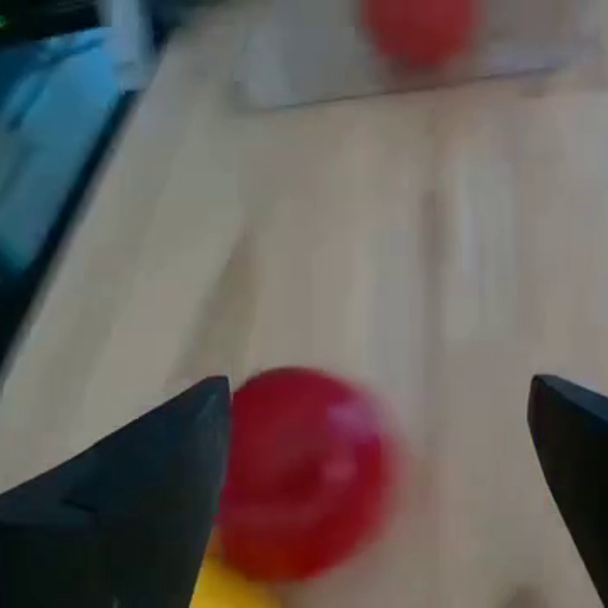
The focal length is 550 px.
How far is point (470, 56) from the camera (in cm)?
32.9
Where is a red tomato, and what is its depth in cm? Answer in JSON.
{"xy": [419, 27], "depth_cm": 30.1}
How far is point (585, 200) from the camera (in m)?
0.254
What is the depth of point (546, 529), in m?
0.184
